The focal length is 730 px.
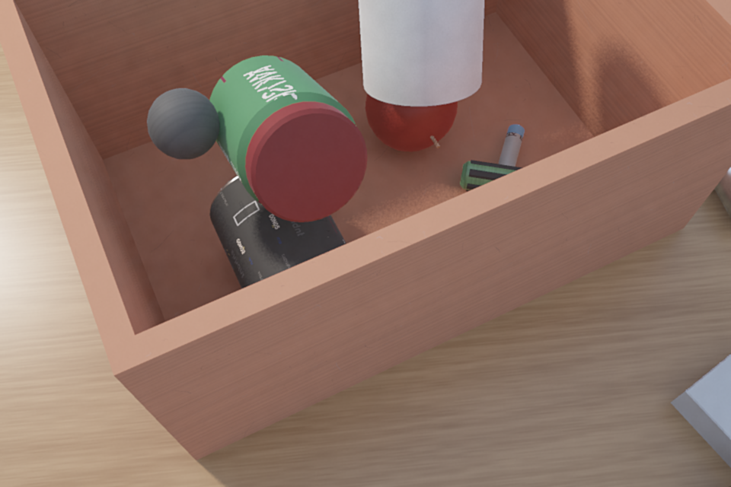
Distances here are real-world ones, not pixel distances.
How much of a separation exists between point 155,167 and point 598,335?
1.144 feet

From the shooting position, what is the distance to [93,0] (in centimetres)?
44.9

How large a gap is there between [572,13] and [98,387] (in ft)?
1.39

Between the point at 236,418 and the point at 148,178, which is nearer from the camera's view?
the point at 236,418

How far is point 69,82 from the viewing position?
49.2cm

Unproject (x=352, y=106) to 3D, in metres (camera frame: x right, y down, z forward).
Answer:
(-0.010, -0.110, 0.591)

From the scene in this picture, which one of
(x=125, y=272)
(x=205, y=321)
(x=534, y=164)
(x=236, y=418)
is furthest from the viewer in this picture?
(x=236, y=418)

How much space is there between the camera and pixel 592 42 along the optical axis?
530mm

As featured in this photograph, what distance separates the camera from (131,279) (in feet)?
1.32

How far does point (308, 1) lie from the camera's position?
530 mm

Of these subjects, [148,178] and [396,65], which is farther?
[148,178]

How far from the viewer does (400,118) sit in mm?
518

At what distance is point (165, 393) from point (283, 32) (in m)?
0.30

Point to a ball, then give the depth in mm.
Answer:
[183, 123], 396 mm

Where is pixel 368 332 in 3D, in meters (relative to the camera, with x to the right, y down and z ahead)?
(0.002, 0.051, 0.414)

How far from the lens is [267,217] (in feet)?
1.50

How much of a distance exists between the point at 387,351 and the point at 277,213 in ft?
0.40

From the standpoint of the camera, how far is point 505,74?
1.990 ft
